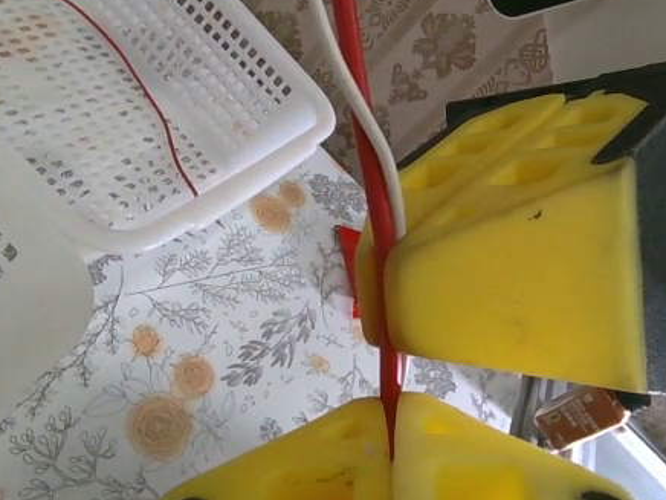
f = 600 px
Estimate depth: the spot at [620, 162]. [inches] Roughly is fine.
I'd say 3 in.
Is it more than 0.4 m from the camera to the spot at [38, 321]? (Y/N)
N
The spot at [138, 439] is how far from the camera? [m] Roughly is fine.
I'd say 0.36 m.
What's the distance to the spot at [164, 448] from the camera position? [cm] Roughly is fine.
Somewhere near 37 cm.
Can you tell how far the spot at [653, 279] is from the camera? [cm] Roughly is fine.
Estimated at 8 cm.
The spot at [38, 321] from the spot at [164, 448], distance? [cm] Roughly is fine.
Close to 14 cm.
